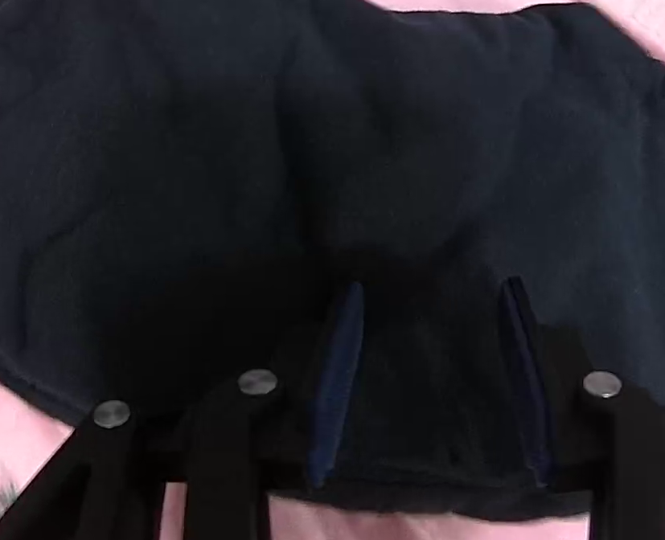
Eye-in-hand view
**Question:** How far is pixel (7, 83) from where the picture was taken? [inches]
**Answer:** Approx. 3.8 inches.

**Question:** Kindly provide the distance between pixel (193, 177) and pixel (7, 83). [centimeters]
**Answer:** Approx. 5.5 centimeters.

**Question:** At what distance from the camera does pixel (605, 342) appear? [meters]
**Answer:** Approx. 0.134 meters.

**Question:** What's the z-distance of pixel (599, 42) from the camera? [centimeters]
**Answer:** Approx. 15.3 centimeters.

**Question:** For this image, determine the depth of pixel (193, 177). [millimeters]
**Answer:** Approx. 114 millimeters.

